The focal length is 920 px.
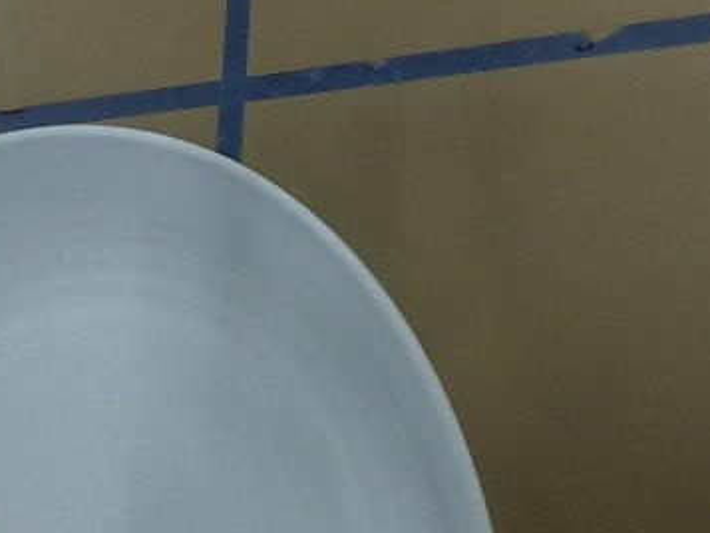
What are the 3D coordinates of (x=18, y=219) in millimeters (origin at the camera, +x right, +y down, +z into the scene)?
(-77, -11, 218)

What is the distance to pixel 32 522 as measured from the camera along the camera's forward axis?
0.21 metres

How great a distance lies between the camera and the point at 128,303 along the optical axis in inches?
8.78

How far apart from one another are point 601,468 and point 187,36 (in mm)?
218

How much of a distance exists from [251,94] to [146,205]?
13.2 cm

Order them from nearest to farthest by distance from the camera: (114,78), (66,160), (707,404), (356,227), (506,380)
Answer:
(66,160) < (707,404) < (506,380) < (356,227) < (114,78)

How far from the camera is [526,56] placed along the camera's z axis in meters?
0.30

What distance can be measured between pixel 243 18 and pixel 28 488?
195mm

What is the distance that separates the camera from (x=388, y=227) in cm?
30.3

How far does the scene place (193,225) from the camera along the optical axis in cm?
21.3

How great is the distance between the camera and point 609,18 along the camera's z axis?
0.965ft

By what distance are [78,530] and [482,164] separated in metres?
0.16

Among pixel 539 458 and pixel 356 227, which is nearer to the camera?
pixel 539 458

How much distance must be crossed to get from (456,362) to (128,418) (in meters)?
0.11

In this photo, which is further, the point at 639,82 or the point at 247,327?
the point at 639,82

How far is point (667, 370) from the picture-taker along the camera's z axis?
0.26 meters

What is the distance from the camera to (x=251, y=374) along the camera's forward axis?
0.724 feet

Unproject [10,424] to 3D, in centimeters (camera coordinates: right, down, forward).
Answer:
(-7.8, 3.6, 22.1)

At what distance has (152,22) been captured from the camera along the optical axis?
36.0 centimetres

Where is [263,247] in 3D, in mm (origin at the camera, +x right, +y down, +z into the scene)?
(-20, -4, 207)

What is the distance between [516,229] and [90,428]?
0.460 feet

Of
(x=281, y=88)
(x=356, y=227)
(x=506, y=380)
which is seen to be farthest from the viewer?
(x=281, y=88)

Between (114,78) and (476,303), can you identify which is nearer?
(476,303)
